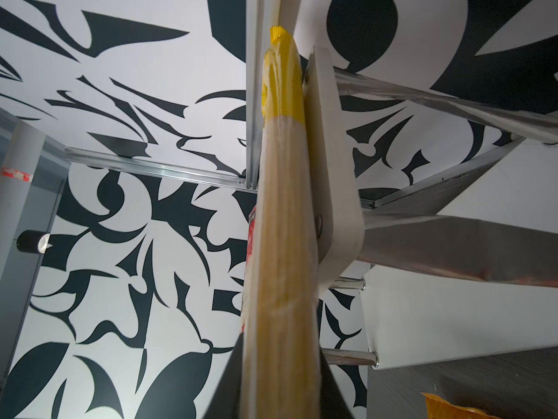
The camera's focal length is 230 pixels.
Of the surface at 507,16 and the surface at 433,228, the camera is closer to the surface at 433,228.
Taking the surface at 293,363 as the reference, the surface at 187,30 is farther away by 22.0 cm.
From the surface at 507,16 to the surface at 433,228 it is 24.1 cm.
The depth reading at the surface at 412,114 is 36.8 cm.
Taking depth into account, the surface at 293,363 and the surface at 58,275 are 85.4 cm apart.
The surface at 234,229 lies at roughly 73.7 cm from the camera.
